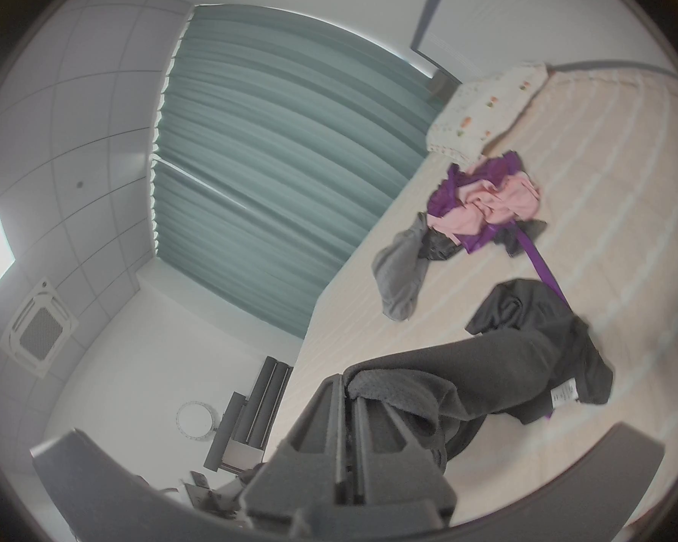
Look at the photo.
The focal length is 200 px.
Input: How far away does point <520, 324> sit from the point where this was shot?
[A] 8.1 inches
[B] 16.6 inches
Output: A
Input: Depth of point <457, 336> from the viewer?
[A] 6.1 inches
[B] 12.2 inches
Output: B
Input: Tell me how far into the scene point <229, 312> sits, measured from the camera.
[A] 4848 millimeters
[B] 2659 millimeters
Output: B
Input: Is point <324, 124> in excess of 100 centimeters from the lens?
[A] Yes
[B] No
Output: A
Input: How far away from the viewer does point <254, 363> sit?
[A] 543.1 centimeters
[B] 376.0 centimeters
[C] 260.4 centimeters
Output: C
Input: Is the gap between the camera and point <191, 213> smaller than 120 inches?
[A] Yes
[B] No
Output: A
